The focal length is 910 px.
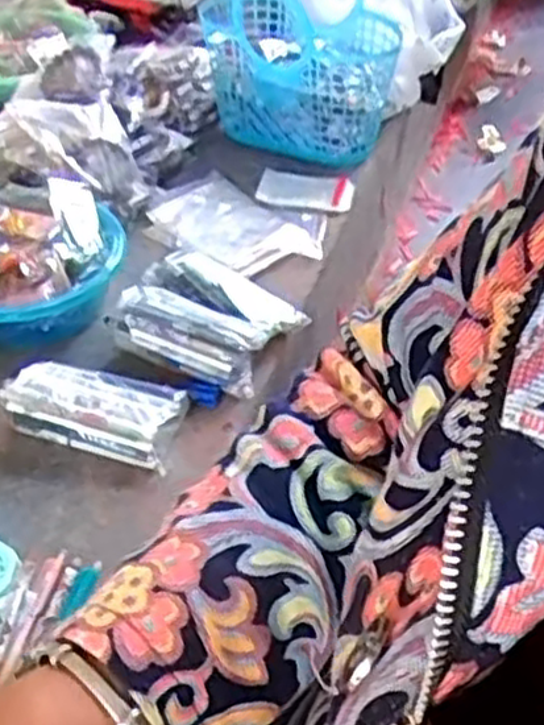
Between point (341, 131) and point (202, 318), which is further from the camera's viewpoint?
point (341, 131)

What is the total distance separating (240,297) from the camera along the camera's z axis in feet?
3.331

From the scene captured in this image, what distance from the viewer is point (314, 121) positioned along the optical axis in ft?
4.049

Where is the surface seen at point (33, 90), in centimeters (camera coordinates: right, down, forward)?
(-31.4, -35.5, 126.1)

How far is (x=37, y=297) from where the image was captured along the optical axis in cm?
97.4

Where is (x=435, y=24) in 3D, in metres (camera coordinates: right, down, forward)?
(0.240, -0.489, 1.385)

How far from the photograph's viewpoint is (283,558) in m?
0.324

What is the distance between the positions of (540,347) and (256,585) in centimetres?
17.5

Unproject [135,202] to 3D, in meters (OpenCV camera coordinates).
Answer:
(-0.171, -0.197, 1.176)

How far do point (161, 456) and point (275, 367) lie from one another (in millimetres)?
205

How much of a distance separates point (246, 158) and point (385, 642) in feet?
3.656

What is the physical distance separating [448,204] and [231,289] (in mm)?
669

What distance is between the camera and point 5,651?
2.277 feet

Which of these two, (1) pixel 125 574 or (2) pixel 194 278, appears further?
(2) pixel 194 278

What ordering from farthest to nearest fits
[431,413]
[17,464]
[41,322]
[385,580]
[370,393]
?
[41,322], [17,464], [370,393], [431,413], [385,580]

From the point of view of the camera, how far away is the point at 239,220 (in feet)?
3.860

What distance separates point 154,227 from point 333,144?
267 mm

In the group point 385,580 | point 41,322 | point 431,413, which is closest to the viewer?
point 385,580

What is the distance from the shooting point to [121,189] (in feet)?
3.821

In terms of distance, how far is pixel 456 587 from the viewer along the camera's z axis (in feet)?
0.573

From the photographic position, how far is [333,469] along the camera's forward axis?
0.348 meters

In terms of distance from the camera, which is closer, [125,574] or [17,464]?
[125,574]

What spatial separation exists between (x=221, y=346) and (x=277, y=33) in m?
0.558
